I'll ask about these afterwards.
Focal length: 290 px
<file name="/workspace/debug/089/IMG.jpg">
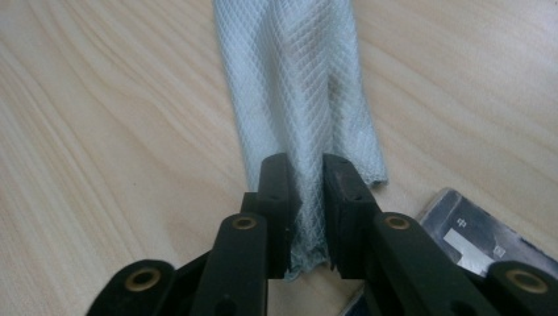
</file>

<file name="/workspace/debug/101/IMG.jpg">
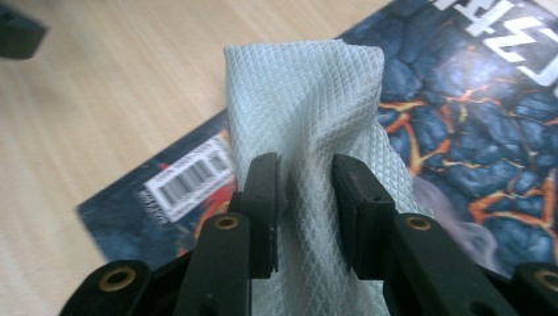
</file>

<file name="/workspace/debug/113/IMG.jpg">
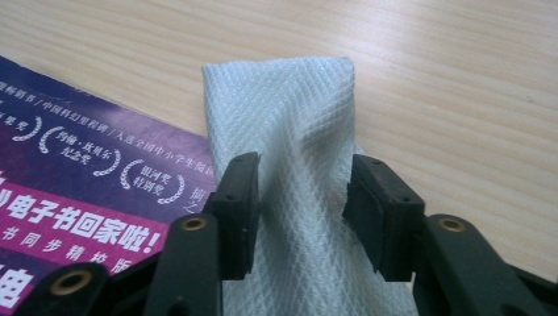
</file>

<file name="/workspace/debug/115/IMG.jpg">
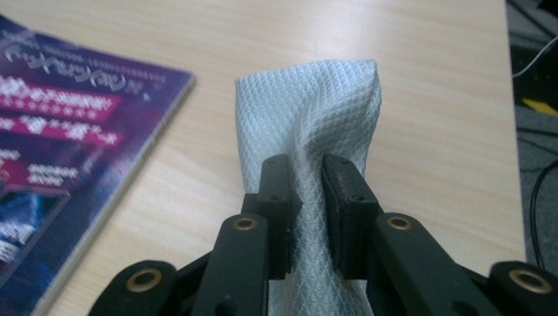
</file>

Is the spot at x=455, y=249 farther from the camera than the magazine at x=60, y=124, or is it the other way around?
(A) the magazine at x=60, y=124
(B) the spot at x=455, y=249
(A) the magazine at x=60, y=124
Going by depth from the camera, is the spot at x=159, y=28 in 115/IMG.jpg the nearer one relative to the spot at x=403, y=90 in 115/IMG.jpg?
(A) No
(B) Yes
(A) No
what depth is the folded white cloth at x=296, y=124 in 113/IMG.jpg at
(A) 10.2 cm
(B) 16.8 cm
(A) 10.2 cm
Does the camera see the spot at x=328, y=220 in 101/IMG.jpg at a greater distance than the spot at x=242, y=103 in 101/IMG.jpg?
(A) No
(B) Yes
(A) No
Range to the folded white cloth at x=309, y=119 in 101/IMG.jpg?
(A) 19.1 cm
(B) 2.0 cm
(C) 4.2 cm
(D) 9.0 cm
(D) 9.0 cm
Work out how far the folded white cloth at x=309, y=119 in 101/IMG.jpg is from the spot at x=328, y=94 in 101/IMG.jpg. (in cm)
1.1 cm
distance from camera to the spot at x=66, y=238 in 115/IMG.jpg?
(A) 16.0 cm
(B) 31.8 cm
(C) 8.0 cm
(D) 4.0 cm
(A) 16.0 cm
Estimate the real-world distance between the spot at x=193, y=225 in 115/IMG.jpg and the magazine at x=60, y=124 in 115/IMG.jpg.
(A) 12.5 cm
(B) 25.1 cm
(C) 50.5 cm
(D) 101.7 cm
(A) 12.5 cm
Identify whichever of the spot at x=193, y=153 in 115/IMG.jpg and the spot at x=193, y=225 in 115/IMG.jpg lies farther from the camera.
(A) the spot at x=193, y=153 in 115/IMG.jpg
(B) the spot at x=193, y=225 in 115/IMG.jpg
(A) the spot at x=193, y=153 in 115/IMG.jpg
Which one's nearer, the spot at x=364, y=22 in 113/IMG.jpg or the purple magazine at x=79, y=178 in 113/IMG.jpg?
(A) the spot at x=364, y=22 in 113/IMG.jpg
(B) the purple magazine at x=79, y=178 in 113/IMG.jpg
(B) the purple magazine at x=79, y=178 in 113/IMG.jpg
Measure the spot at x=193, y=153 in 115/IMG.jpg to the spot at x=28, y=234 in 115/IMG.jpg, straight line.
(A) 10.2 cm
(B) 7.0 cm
(A) 10.2 cm
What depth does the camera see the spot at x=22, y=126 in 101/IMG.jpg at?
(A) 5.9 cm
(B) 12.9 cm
(B) 12.9 cm
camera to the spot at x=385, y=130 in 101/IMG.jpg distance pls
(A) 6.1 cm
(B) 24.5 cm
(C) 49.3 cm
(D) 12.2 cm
(D) 12.2 cm
